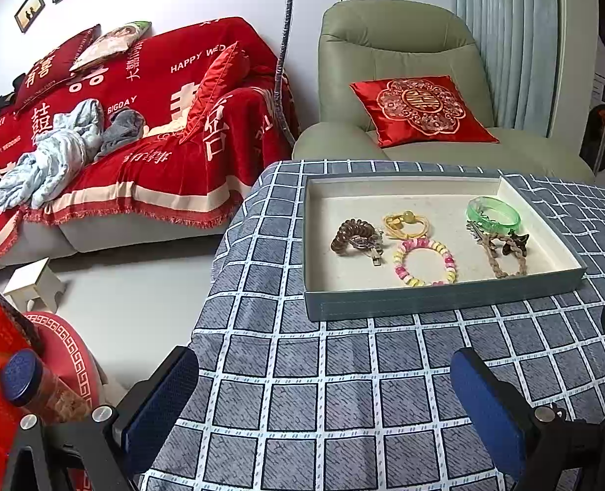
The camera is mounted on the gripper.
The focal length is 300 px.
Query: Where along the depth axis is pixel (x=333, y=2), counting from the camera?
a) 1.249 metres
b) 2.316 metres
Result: a
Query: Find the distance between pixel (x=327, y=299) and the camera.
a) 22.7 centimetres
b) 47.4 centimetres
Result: a
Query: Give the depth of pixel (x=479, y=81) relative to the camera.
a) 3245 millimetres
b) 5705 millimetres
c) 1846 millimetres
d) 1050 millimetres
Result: d
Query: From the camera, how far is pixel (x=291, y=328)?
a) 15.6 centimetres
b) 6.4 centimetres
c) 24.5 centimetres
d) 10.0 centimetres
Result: c
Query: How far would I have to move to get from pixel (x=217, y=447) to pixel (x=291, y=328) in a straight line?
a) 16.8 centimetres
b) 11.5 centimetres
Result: b
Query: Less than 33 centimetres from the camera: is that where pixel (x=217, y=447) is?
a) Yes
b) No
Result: a
